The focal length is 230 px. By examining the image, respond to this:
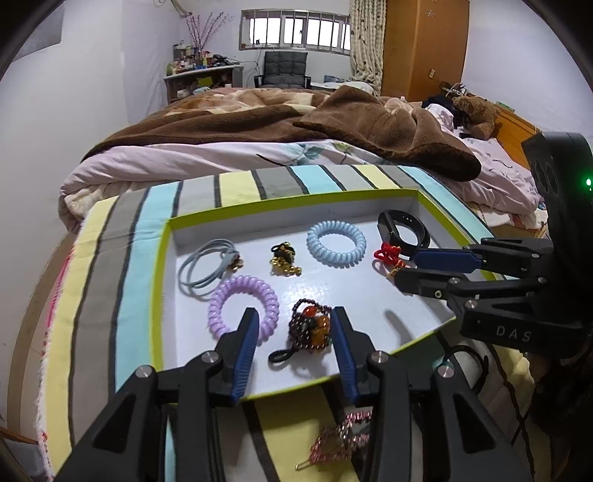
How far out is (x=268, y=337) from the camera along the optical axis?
0.482 ft

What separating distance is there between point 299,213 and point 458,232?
17.2 cm

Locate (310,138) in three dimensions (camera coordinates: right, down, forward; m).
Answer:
(0.042, -0.289, 0.515)

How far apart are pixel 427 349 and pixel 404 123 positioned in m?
0.586

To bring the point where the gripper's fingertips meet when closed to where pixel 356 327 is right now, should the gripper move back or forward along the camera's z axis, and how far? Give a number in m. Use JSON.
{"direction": "forward", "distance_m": 0.025}

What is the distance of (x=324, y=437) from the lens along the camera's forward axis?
0.103m

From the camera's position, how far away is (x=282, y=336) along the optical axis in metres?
0.148

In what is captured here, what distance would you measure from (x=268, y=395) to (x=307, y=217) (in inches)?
6.58

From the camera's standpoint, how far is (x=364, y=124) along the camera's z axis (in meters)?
0.543

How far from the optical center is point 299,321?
0.431 feet

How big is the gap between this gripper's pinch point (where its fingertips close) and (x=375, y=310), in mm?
73

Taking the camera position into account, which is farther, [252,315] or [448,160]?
[448,160]

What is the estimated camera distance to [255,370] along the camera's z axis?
0.429 feet

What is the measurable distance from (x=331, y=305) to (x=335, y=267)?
0.038m

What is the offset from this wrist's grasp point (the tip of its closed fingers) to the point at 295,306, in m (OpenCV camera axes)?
(0.002, 0.000, 0.018)

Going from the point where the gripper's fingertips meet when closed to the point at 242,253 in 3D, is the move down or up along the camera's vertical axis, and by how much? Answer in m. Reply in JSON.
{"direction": "up", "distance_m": 0.036}

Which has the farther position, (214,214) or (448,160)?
(448,160)

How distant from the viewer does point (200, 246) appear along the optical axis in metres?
0.197

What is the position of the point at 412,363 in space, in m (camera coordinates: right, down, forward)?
(0.087, 0.079, 0.137)

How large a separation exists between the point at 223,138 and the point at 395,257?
52.5cm

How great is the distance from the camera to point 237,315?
0.157 m

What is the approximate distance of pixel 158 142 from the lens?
447 mm

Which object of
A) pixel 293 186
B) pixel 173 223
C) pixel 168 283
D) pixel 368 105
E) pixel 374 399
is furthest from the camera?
pixel 368 105

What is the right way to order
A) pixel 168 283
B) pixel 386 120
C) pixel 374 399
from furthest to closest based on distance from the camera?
pixel 386 120
pixel 168 283
pixel 374 399

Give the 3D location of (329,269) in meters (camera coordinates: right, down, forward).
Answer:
(0.031, 0.012, 0.189)

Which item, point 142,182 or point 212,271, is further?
point 142,182

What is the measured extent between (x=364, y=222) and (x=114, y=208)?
0.319 meters
